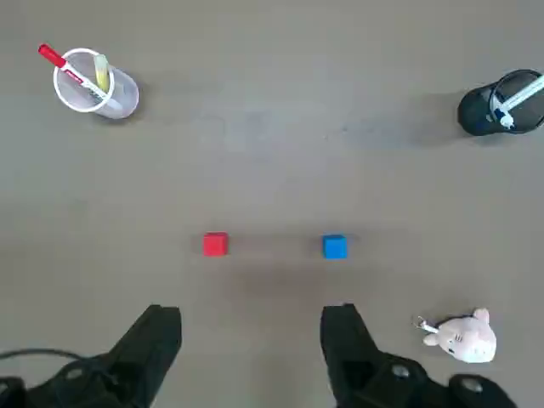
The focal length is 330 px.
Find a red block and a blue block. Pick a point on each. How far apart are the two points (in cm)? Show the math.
Red block: at (216, 241), depth ≈ 56.7 cm
Blue block: at (335, 244), depth ≈ 56.2 cm
Offset across the image ≈ 20.4 cm
Depth offset = 56.7 - 56.2 = 0.5 cm
Straight-line distance = √(offset across the image² + depth offset²) = √(20.4² + 0.5²) = 20.4 cm
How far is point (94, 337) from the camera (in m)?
0.631
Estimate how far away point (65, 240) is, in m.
0.609
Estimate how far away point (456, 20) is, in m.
0.555
